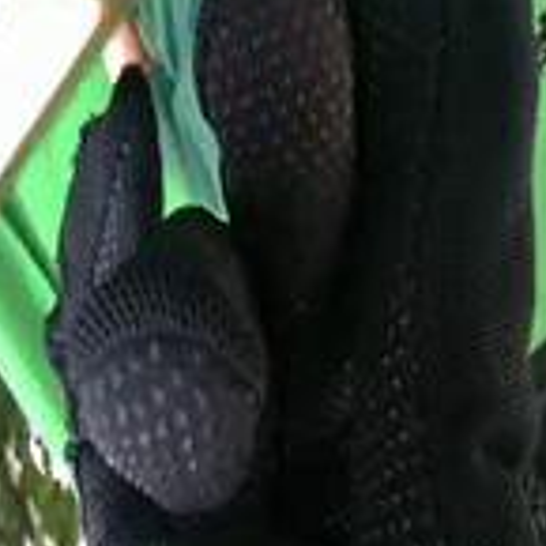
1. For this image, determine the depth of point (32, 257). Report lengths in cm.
It's roughly 120.2 cm from the lens.
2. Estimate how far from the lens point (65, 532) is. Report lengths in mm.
It's roughly 2170 mm from the lens.
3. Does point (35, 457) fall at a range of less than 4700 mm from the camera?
yes
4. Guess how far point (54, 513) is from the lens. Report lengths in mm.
It's 2148 mm away.
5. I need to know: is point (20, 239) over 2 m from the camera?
no
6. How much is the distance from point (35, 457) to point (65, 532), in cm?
approx 27.2 cm
